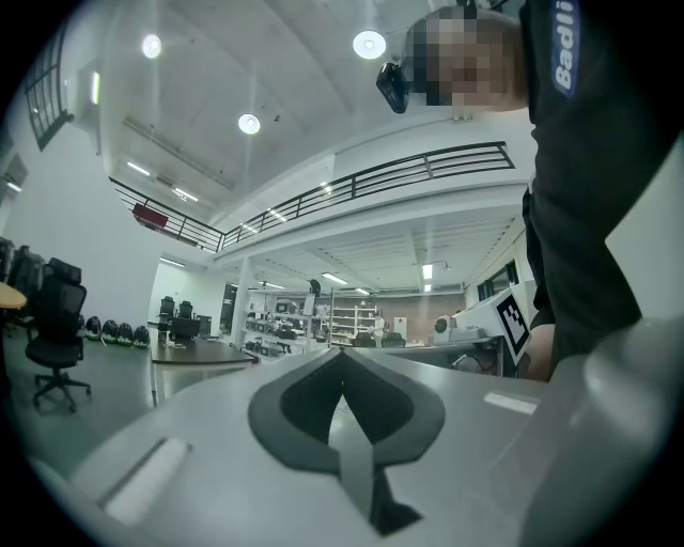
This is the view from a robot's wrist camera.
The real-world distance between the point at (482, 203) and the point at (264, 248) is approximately 3.87m.
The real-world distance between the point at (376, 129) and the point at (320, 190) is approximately 2.12m.
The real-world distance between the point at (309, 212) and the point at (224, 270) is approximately 4.10m.
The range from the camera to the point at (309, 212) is 3.20m.
